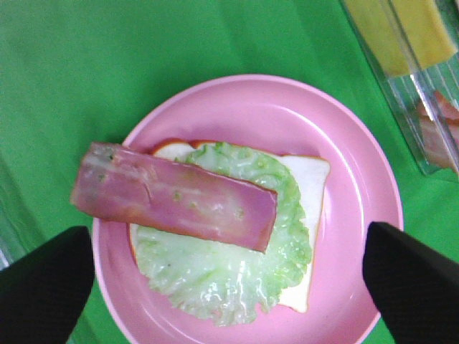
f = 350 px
**Before I go further, how long is the bacon strip at 176,197?**
0.12 meters.

**I need to know which is nearer the camera, the bacon strip at 176,197 or the plate at 351,150.**
The bacon strip.

**In this image, is the bacon strip at 176,197 narrower than 0.02 meters? (Y/N)**
N.

**what is distance of the lettuce at 229,275 to the camera**
0.23 meters.

